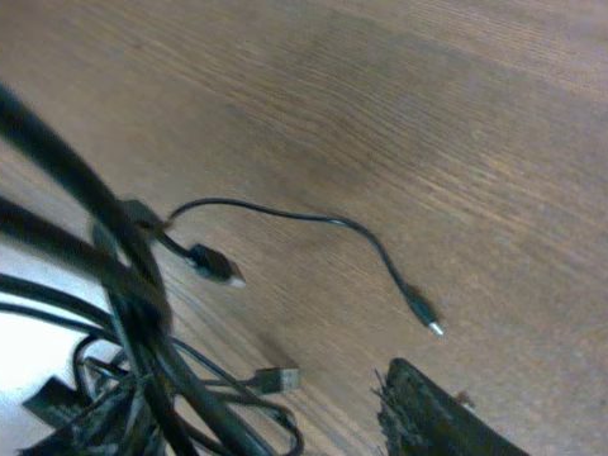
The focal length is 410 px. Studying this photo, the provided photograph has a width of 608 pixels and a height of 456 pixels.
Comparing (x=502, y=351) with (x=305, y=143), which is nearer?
(x=502, y=351)

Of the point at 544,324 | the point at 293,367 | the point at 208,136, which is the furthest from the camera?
the point at 208,136

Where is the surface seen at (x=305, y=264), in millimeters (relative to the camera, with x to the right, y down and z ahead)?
(1, 24, 271)

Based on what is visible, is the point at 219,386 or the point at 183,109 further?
the point at 183,109

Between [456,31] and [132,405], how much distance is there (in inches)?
12.07

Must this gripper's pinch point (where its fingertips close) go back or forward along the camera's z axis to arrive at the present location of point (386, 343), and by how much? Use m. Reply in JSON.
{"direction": "forward", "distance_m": 0.152}

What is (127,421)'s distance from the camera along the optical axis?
0.065 meters

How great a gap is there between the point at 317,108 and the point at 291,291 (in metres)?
0.133

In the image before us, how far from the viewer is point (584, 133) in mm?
250

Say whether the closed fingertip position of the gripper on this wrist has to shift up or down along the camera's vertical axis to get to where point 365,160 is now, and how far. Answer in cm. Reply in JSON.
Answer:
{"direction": "up", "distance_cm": 8.0}

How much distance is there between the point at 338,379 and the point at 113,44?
13.79 inches

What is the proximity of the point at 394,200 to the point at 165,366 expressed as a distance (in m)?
0.206

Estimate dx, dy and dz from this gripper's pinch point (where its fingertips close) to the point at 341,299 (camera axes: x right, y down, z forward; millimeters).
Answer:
(28, 10, 165)

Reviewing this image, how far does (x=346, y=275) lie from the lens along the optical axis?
0.263 meters

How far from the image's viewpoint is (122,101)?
1.148ft

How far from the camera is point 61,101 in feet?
1.213

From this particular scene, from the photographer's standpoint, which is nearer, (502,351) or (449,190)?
(502,351)

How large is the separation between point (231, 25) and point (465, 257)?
0.857 feet

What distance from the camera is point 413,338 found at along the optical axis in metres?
0.243

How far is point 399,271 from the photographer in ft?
0.838

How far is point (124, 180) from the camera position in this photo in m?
0.327

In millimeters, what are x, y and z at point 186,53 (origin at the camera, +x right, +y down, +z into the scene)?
(-100, -149, 345)

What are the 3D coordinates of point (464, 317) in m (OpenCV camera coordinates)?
(0.092, 0.051, 0.240)

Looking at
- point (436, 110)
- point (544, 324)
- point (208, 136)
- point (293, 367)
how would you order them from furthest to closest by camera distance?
point (208, 136)
point (436, 110)
point (293, 367)
point (544, 324)

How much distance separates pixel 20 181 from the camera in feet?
1.170

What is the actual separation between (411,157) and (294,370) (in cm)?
15.5

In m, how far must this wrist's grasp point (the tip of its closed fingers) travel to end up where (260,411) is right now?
0.179
